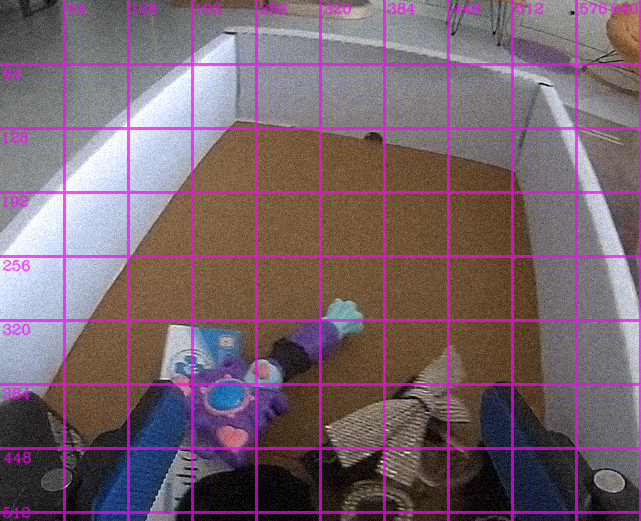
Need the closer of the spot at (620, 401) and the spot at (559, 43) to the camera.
the spot at (620, 401)
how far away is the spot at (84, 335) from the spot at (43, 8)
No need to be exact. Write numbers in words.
four hundred thirty-two centimetres
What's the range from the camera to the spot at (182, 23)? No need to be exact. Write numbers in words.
two hundred thirty centimetres
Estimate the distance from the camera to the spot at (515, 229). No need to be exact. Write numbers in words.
thirty-three centimetres
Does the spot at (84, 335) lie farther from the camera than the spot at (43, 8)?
no
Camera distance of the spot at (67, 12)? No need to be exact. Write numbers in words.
two hundred eighty-two centimetres
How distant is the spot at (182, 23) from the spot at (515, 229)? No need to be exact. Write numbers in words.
two hundred fifty-eight centimetres
